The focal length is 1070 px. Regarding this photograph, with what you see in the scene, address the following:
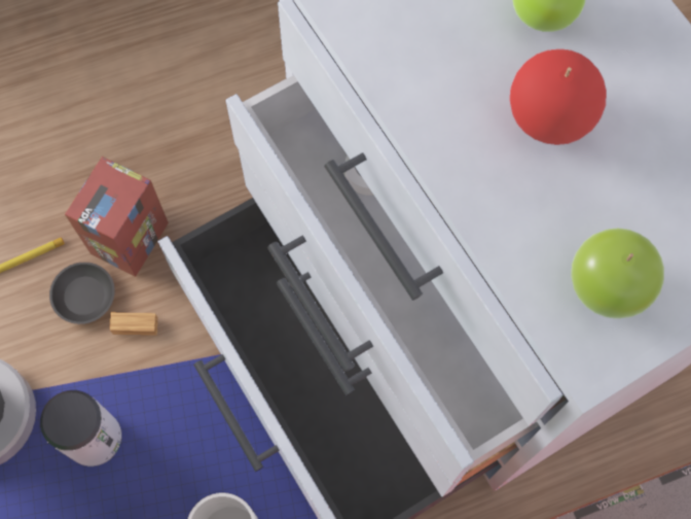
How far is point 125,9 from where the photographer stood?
57.44 inches

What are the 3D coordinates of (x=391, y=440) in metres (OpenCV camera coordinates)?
(0.054, 0.211, 1.253)

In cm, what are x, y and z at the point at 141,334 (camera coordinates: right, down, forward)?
(-24.9, 9.1, 130.7)

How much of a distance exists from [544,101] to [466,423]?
351mm

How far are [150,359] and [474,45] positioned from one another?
60.8 cm

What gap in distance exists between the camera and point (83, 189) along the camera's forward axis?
122.3 cm

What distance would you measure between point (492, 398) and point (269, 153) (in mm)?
316

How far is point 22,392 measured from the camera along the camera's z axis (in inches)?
49.19

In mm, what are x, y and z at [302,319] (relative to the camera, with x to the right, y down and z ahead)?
(-45, 63, 1124)

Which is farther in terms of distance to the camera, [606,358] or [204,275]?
[204,275]

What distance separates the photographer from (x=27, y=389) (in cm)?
125.4

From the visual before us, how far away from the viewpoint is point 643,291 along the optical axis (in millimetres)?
774

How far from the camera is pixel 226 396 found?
1285 mm

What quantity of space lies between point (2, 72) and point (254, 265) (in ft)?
1.445

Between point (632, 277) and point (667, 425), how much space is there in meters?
0.571

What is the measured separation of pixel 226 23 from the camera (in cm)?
145.3

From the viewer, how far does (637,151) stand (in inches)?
34.22

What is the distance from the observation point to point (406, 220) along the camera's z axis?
0.923m

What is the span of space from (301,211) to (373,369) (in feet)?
0.641
